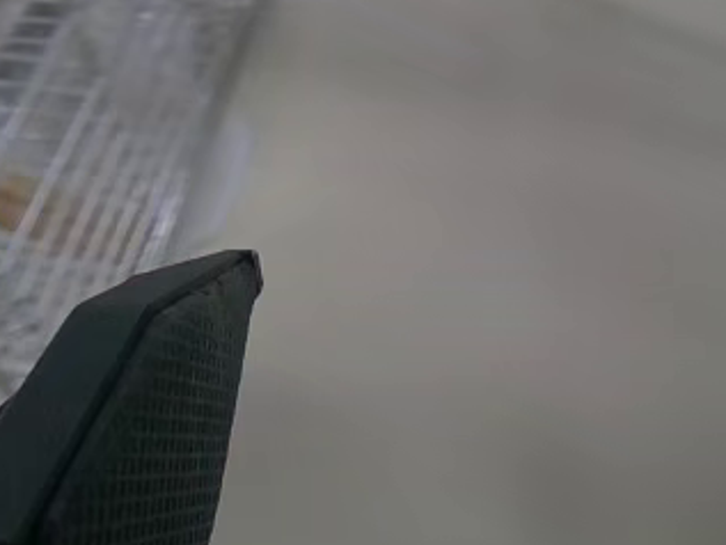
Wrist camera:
Of the surface at (111, 461) and the surface at (250, 259), the one with the larger depth is the surface at (250, 259).
The depth gap between the surface at (99, 486) and the farther surface at (525, 72) is 268mm.
Relative to the camera, the surface at (129, 259) sits at a depth of 286mm.
By my estimate, the surface at (191, 97) is 315mm from the camera.
Looking through the camera, the surface at (237, 74) is about 343mm away.
From the surface at (237, 74) to the surface at (191, 97) it is 33mm.
